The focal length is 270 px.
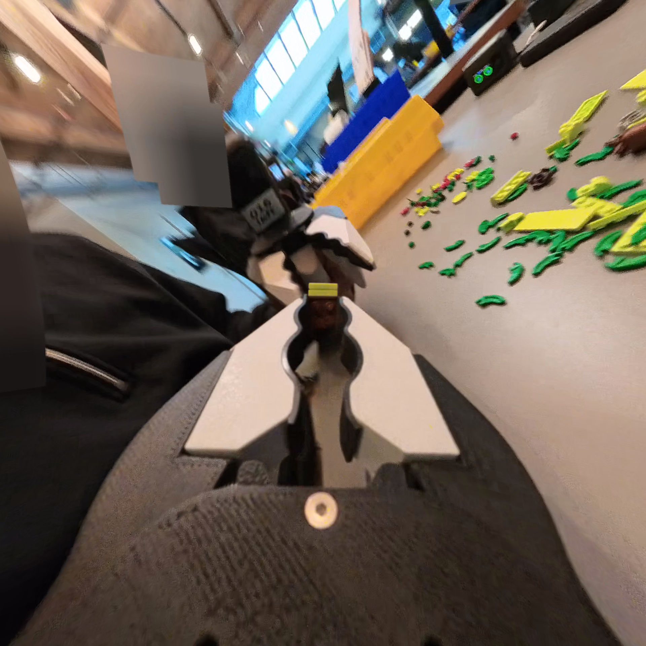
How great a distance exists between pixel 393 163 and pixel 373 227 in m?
0.13

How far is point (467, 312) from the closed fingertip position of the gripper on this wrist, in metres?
0.11

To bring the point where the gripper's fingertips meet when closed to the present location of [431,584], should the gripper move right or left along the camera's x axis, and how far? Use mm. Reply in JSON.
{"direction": "right", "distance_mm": 17}

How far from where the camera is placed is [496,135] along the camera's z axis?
0.36m

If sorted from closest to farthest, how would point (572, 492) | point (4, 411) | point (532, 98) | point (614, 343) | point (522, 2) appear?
point (572, 492) < point (614, 343) < point (4, 411) < point (532, 98) < point (522, 2)

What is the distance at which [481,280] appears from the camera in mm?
206

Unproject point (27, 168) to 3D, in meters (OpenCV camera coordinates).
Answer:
(-3.196, -1.675, 2.930)

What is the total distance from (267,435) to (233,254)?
3.272 feet

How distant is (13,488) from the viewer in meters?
0.14

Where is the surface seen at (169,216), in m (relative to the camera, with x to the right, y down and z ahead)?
(-2.695, -1.869, 4.756)

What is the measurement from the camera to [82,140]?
3.33m

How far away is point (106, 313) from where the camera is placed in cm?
25.4

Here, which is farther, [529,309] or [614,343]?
[529,309]

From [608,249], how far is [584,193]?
0.196ft

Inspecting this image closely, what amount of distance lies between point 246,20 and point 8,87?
3.82 m

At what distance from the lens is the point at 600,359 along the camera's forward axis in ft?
0.39

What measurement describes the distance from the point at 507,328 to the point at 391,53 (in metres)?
5.38

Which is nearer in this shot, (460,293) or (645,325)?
(645,325)

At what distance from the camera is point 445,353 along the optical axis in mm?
186

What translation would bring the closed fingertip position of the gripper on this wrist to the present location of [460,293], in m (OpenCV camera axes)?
(0.109, -0.009, 0.062)

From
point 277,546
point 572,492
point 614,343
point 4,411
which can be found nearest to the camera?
point 277,546

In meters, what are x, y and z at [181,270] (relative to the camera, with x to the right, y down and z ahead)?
(-2.150, -0.802, 4.128)

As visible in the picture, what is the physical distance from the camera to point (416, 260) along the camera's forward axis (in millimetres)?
305

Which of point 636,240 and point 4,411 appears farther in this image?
point 4,411

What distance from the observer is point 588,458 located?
102 millimetres

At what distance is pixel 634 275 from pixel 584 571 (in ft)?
0.42

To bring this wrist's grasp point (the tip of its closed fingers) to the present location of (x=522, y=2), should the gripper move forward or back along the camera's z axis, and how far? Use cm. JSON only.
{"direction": "forward", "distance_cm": 48.4}
